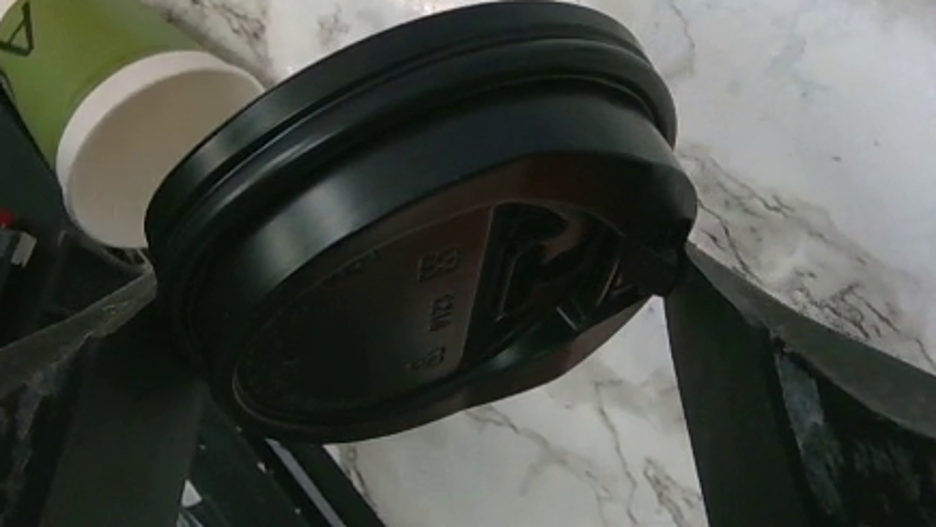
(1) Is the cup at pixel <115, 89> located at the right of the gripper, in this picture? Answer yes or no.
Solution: no
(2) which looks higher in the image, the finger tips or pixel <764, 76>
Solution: pixel <764, 76>
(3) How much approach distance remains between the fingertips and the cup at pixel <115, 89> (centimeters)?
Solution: 11.4 centimeters
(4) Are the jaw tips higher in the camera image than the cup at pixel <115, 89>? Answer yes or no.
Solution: no
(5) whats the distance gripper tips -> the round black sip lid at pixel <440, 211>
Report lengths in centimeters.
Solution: 5.1 centimeters
